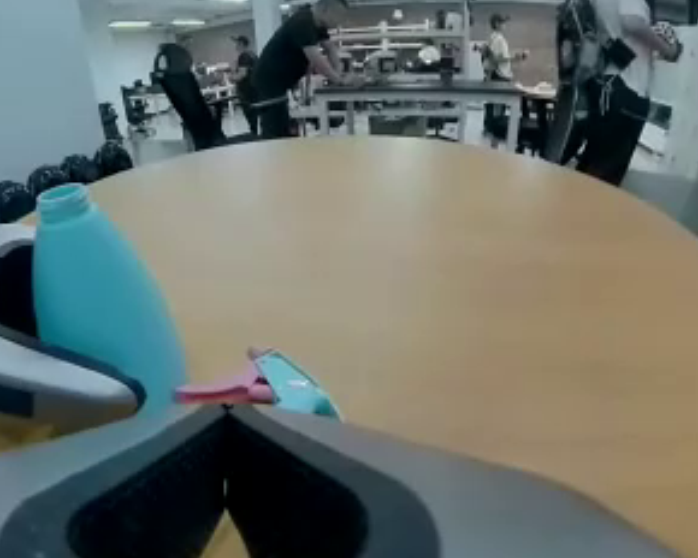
Measured from the camera, the bottle at [102, 301] is 134 millimeters away.
From the viewpoint of this photo, the surface at [432, 97] is 2015 millimeters away.
The range from the camera to the surface at [80, 102] is 2158 millimeters.
From the lens, the surface at [83, 374] is about 123 millimeters away.
A straight line from the surface at [432, 97] to the bottle at [102, 301] would be 2233 millimeters long.
The camera depth at the surface at [143, 450] is 70 millimeters.
